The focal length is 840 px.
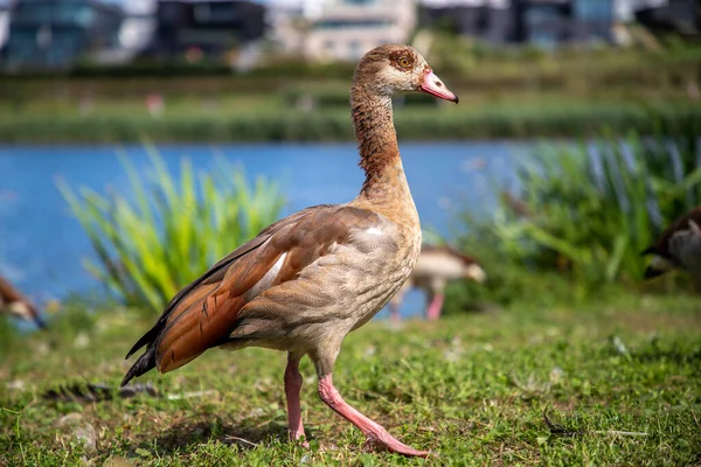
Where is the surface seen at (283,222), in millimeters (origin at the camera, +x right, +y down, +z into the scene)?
(-331, -55, 4137)

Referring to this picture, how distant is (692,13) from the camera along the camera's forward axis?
40.9 ft

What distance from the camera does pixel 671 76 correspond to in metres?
16.5

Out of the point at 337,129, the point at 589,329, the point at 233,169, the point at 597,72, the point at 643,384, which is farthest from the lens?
the point at 597,72

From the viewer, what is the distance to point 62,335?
9117mm

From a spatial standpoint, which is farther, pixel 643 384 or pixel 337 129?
pixel 337 129

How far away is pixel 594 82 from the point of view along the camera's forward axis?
5094 cm

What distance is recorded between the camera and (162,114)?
43688 millimetres

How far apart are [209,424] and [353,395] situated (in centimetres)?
82

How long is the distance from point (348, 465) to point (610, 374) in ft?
6.40

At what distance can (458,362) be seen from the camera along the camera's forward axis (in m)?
5.28

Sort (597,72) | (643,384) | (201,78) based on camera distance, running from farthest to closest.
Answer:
(201,78) > (597,72) > (643,384)

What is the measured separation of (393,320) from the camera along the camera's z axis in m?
9.63

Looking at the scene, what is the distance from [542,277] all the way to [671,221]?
1704 millimetres

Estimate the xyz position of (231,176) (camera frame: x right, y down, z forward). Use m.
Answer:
(-1.48, -0.71, 10.52)

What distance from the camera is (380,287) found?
153 inches

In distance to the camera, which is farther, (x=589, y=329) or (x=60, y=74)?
(x=60, y=74)

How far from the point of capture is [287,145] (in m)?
40.1

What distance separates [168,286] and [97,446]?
17.2ft

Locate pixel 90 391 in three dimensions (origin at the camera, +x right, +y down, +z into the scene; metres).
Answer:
(-1.59, 0.97, 5.13)

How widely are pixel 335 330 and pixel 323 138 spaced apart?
35.8 metres

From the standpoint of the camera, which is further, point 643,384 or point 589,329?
point 589,329

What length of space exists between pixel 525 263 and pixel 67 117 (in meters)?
35.7
